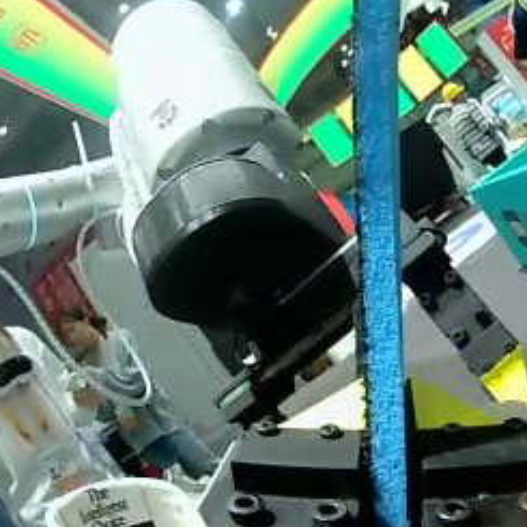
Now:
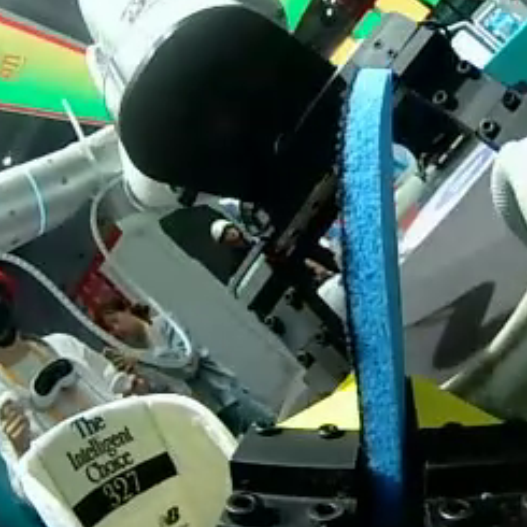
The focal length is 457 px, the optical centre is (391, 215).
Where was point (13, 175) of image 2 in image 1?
[14, 186]
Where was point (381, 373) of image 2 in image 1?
moved
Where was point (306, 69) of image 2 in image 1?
[313, 241]
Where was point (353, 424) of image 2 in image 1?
on the gripper
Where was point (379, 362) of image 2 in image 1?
moved
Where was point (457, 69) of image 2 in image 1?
[446, 275]
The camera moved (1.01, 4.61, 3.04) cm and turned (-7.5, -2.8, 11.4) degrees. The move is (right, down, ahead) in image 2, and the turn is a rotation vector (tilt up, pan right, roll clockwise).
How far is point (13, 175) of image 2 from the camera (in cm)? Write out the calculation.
Same point in image 1: (14, 186)
Lens distortion: too large to triangulate
Depth ≈ 43.8 cm
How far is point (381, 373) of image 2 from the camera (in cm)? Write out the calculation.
Same point in image 1: it moved, so can't triangulate
Depth ≈ 7.8 cm
